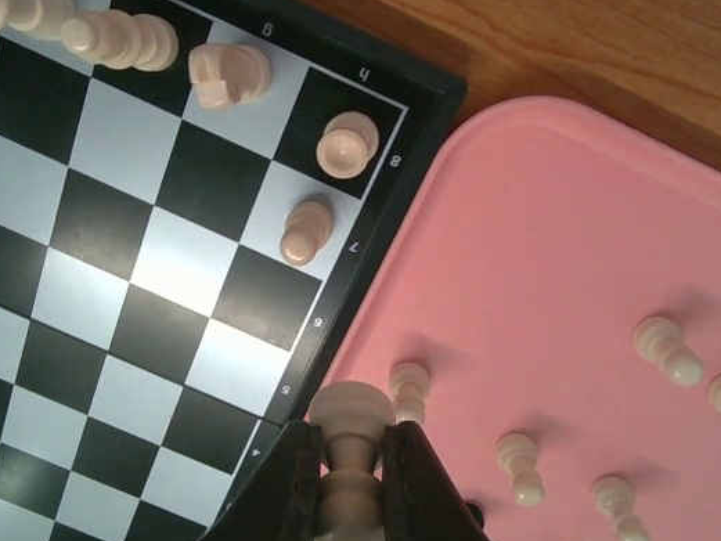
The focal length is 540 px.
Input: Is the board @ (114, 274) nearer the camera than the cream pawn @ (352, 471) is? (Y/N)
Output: N
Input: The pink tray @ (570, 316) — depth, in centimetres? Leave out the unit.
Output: 20
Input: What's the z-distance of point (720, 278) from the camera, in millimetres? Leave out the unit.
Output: 191
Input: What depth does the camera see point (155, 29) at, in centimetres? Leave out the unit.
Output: 15
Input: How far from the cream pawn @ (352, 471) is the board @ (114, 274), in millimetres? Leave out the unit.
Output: 143
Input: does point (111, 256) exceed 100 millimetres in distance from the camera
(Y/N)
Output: Y
